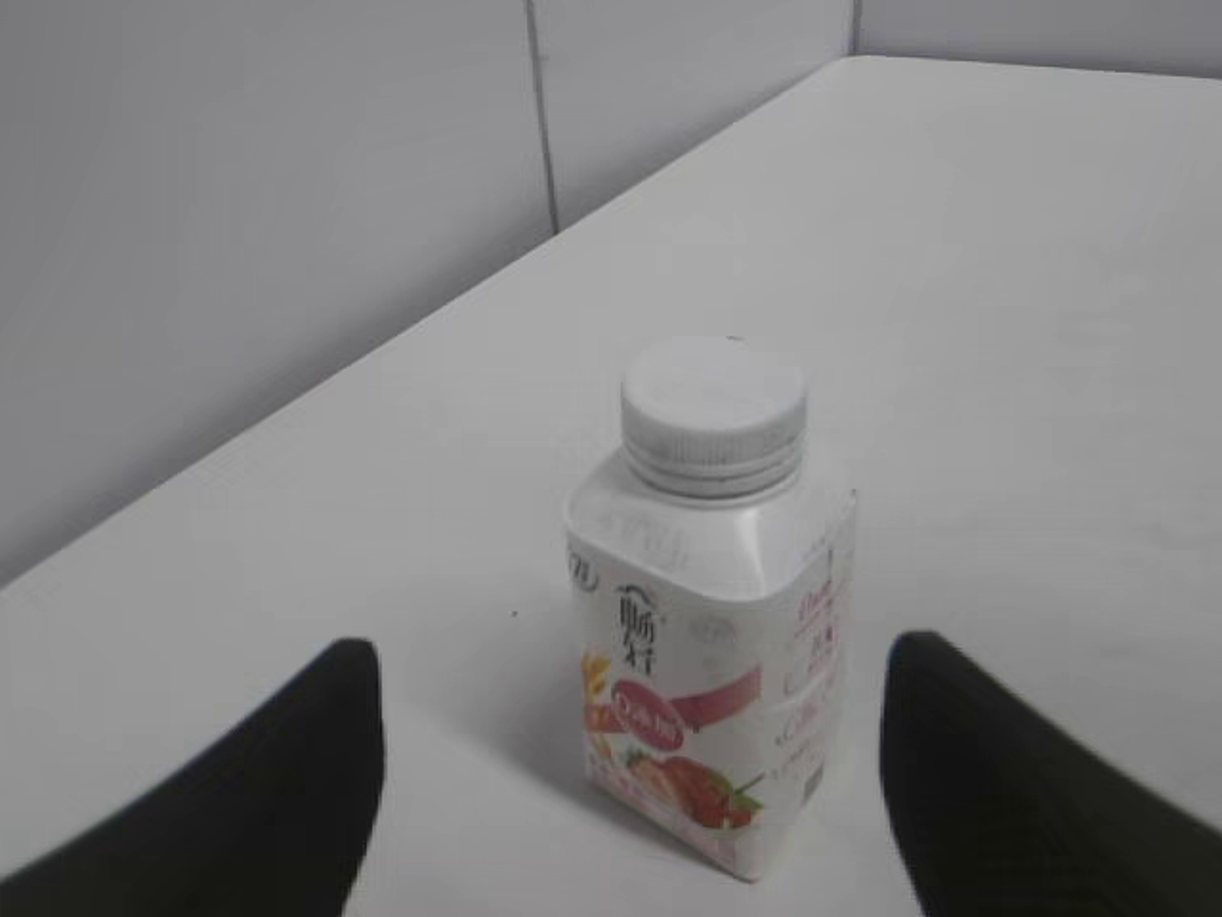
The bottle at <716, 671> has a width of 6.2 cm.
The camera sees the bottle at <716, 671> at a depth of 19.7 cm.
